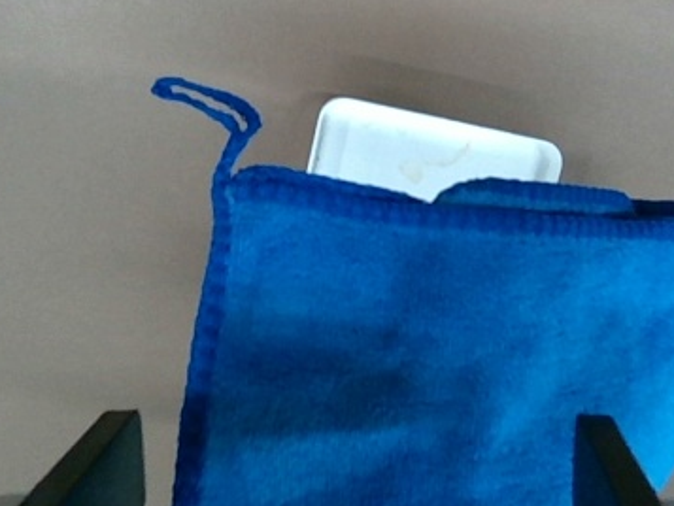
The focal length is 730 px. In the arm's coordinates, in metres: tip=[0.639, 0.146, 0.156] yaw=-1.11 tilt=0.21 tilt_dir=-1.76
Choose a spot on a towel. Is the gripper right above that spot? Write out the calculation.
Towel: at (401, 352)
Spot straight below the gripper: (358, 458)
Error right in the image ≈ 0.012 m
Error up in the image ≈ 0.022 m
Image right, in the arm's axes = (cos(yaw), sin(yaw)) = (cos(-1.11), sin(-1.11)) = (0.445, -0.896)
Image up, in the arm's axes = (-sin(yaw), cos(yaw)) = (0.896, 0.445)
Move = error right × image right + error up × image up = 0.012 × (0.445, -0.896) + 0.022 × (0.896, 0.445) = (0.025, -0.001) m
Target = tip + move = (0.639, 0.146) + (0.025, -0.001) = (0.664, 0.145) m
Length of the move = √(0.025² + (-0.001)²) = 0.025 m
Lined up (within 0.02 m)? 0.025 ≥ 0.02, so no
